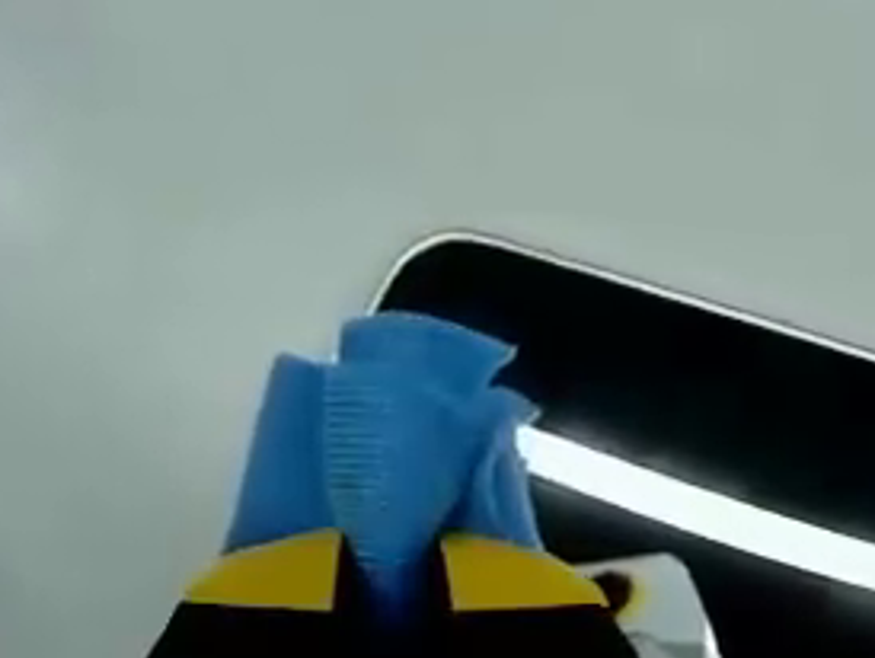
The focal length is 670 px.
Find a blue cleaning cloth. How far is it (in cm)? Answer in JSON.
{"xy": [378, 445], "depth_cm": 10.8}
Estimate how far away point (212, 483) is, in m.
0.156
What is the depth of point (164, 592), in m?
0.145
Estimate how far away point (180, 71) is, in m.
0.246
